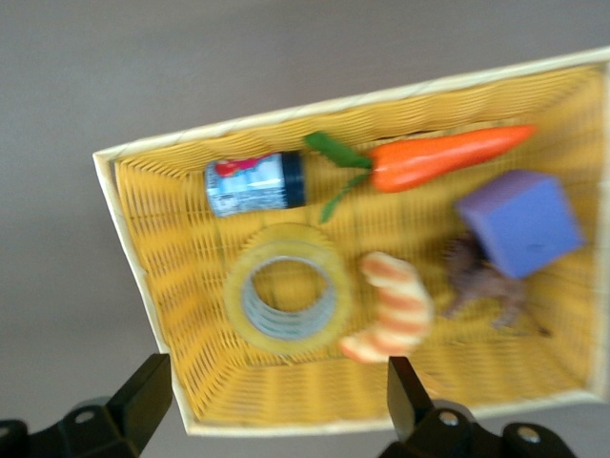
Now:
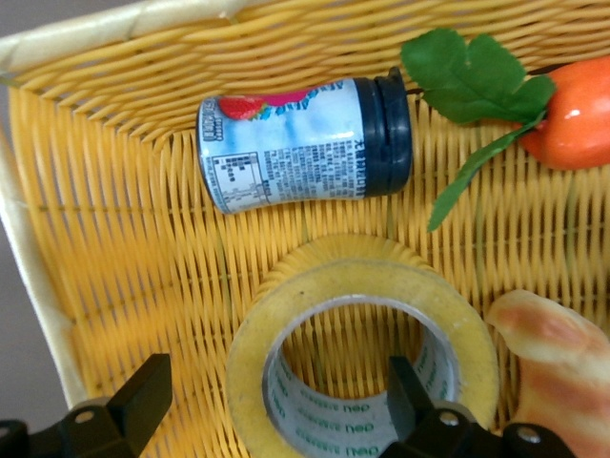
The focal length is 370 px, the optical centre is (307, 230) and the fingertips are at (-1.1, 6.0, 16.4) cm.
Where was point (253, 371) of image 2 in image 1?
[236, 292]
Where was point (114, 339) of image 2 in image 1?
[164, 280]
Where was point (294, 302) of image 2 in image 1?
[254, 260]
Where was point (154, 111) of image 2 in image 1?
[181, 165]
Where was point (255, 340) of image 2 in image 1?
[237, 278]
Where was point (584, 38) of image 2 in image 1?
[395, 129]
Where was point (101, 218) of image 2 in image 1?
[155, 220]
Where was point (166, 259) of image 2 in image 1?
[187, 238]
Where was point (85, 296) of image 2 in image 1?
[151, 259]
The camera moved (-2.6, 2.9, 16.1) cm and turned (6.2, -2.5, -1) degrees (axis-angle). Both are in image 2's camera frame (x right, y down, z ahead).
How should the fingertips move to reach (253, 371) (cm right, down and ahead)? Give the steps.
In image 1: (236, 292)
Lens distortion: small
Without the rotation = (236, 292) rotated by (-6.2, 2.5, 1) degrees = (250, 332)
Disparity in y = 332 - 371 = -39 px
Pixels from centre = 332 - 230 = 102 px
Depth = (focal length * move down - pixels from centre * move ahead) / disparity = (370 * 2.9 - 102 * 16.1) / (-39) = (1073 - 1642.2) / (-39) = -569.2 / (-39) = 14.6 cm
Right of the camera = (x - centre x) * depth / focal length = (253 - 307) * 14.6 / 370 = -2.1 cm
Down from the camera = (y - centre y) * depth / focal length = (371 - 230) * 14.6 / 370 = 5.6 cm
Offset = (right, down, depth) - fingertips = (-2.1, 5.6, 14.6) - (-1.1, 6.0, 16.4) = (-1.0, -0.4, -1.8) cm
Between the fingers? yes
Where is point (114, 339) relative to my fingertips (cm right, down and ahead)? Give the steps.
In image 1: (164, 280)
Lens distortion: small
Without the rotation = (164, 280) rotated by (-6.2, 2.5, 1) degrees = (178, 318)
Disparity in x = 178 - 114 = 64 px
Pixels from centre = 178 - 307 = -129 px
Depth = (focal length * move right - pixels from centre * move ahead) / disparity = (370 * (-2.6) - (-129) * 16.1) / 64 = (-962 - (-2076.9)) / 64 = 1114.9 / 64 = 17.4 cm
Right of the camera = (x - centre x) * depth / focal length = (114 - 307) * 17.4 / 370 = -9.1 cm
Down from the camera = (y - centre y) * depth / focal length = (339 - 230) * 17.4 / 370 = 5.1 cm
Offset = (right, down, depth) - fingertips = (-9.1, 5.1, 17.4) - (-1.1, 6.0, 16.4) = (-8.0, -0.9, 1.0) cm
Between the fingers? no
